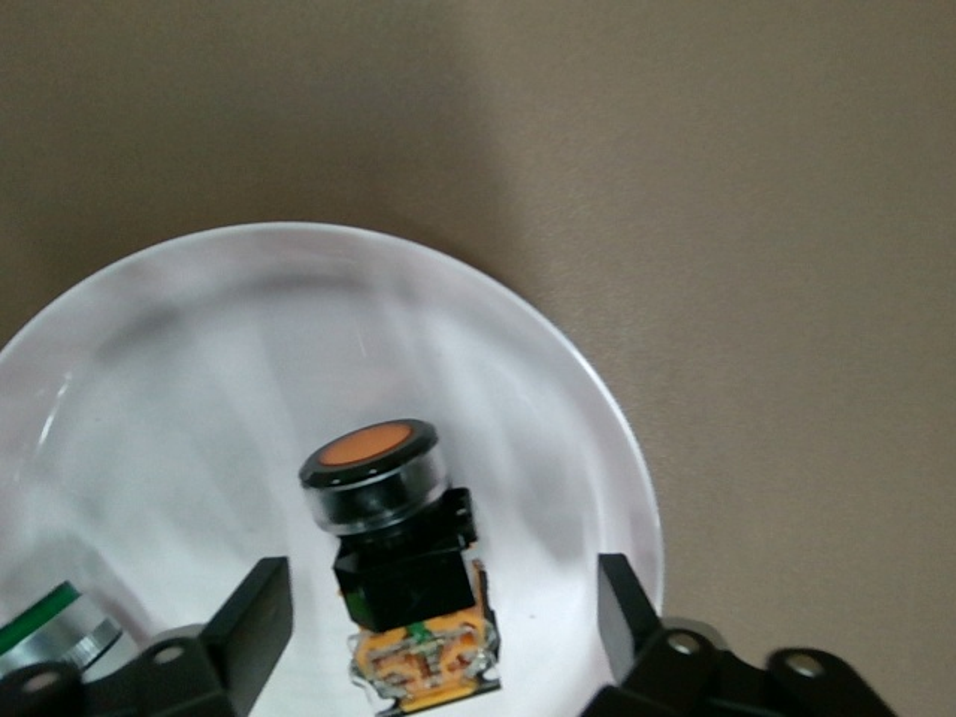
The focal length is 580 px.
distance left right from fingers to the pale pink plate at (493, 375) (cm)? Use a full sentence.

To line the gripper up with the pale pink plate at (493, 375), it needs to move 1.4 centimeters to the right.

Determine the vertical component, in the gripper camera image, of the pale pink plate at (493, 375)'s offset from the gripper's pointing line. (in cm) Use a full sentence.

In the gripper frame, the vertical correction needed to align with the pale pink plate at (493, 375) is 5.6 centimeters up.

